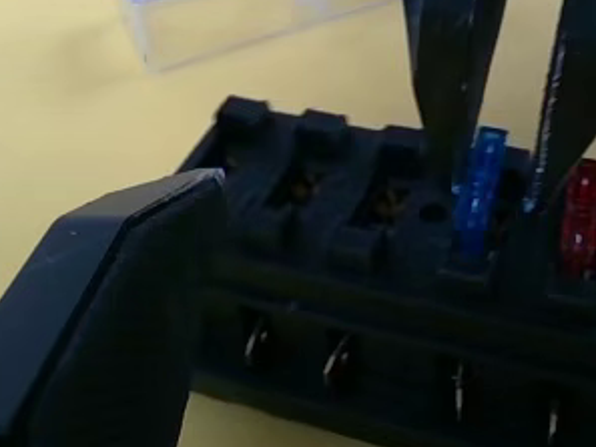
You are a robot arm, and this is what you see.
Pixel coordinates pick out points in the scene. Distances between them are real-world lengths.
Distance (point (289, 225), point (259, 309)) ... 1.3 centimeters.
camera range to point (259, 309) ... 12.4 centimeters.
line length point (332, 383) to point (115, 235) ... 5.9 centimeters.
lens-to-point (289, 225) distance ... 12.4 centimeters.
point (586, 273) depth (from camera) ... 10.9 centimeters.
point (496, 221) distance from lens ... 11.8 centimeters.
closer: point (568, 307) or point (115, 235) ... Point (115, 235).
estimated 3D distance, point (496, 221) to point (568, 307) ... 1.9 centimeters.
